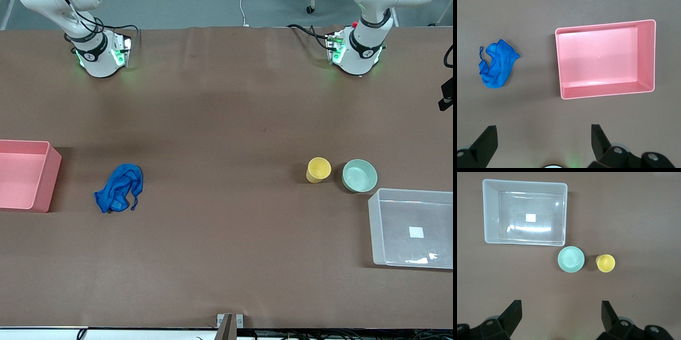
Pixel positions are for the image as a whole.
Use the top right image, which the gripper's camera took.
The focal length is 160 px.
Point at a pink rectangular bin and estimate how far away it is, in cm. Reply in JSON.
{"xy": [564, 65], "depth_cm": 63.1}
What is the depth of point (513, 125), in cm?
68.6
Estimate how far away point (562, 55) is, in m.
0.625
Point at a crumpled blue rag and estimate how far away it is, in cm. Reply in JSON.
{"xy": [497, 64], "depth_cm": 62.1}
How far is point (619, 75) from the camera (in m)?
0.635
